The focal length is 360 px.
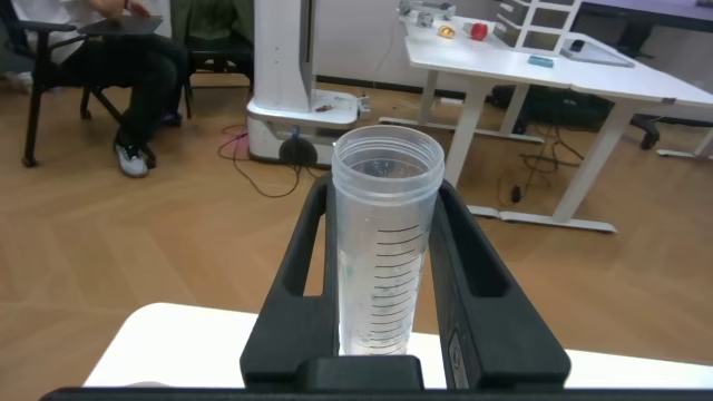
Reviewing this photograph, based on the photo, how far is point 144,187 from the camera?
169.9cm

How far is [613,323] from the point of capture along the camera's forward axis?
1.341 m

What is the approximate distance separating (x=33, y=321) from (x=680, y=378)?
5.078ft

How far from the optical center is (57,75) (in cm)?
152.8

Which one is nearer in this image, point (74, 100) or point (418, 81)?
point (74, 100)

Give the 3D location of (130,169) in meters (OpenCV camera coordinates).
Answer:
(-1.048, -0.142, 1.705)

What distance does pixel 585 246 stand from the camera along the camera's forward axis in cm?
168.5

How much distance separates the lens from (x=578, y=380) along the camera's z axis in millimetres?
383

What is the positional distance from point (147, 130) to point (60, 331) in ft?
3.147

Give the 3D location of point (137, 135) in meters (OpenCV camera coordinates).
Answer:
(-1.010, -0.305, 1.695)

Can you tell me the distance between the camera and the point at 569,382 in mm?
380

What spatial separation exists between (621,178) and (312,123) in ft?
6.492

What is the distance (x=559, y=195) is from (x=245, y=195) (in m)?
1.717

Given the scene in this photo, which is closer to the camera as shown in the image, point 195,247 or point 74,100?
point 195,247

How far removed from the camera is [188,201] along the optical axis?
1649 mm

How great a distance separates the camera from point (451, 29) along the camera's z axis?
1.714m

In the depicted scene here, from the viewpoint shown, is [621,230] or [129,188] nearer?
[129,188]
